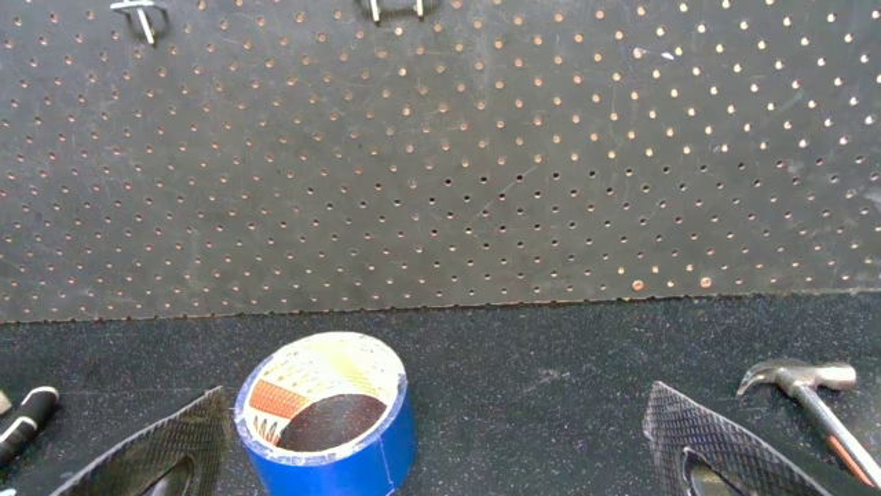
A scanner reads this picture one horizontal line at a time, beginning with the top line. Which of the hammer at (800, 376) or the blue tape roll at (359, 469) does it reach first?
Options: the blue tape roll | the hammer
the hammer
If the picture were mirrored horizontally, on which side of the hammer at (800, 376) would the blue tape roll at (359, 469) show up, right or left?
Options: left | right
right
